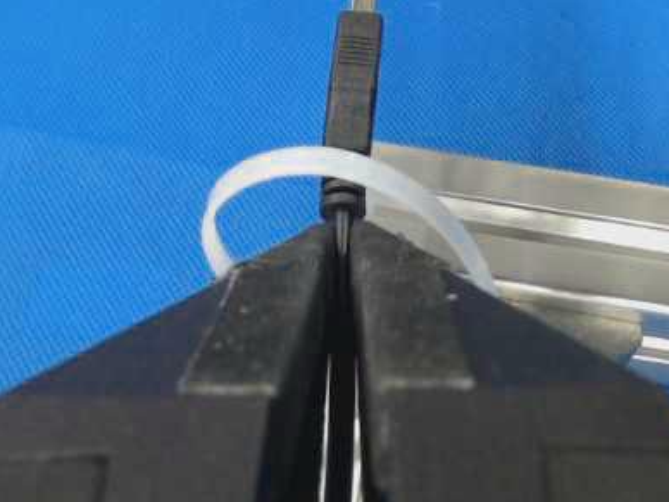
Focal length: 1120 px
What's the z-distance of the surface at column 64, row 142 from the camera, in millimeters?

242

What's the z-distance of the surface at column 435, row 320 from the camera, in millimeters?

112

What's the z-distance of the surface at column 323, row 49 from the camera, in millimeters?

258

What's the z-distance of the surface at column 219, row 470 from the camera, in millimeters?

87

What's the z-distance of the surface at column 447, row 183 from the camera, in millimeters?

205

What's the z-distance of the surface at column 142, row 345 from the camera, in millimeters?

108

